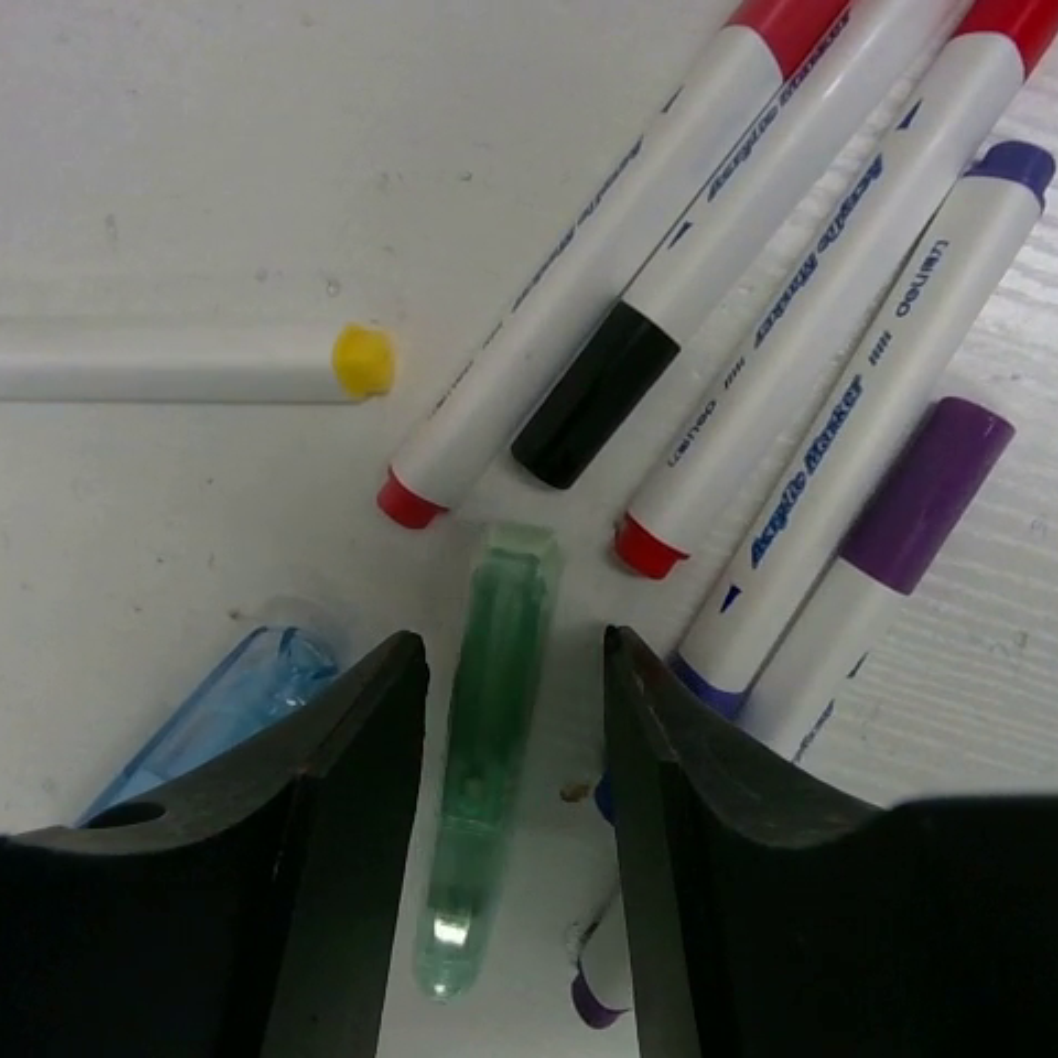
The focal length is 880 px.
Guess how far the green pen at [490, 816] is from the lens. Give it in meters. Around 0.153 meters
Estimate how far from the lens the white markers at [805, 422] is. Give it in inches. Around 5.4 inches
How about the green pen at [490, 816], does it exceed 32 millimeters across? Nope
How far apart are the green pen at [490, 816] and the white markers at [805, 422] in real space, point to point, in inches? Around 3.4 inches
